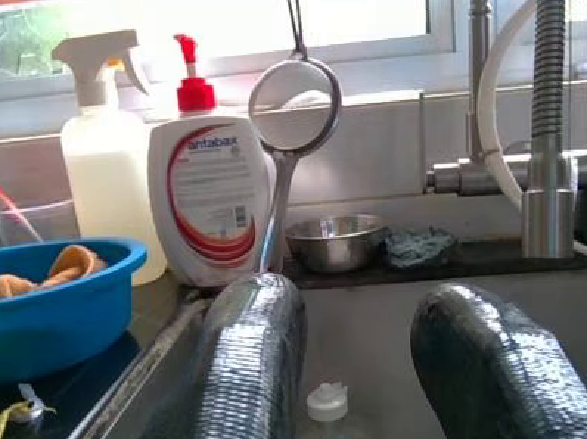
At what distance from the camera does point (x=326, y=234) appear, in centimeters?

Around 49.3 cm.

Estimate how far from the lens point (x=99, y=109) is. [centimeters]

Maybe 48.1 cm.

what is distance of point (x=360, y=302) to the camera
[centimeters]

I'd estimate 45.5 cm.

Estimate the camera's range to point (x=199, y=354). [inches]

I'd estimate 2.8 in.

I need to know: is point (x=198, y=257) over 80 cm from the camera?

No.

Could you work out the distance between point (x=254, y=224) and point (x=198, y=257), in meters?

I'd say 0.050 m.

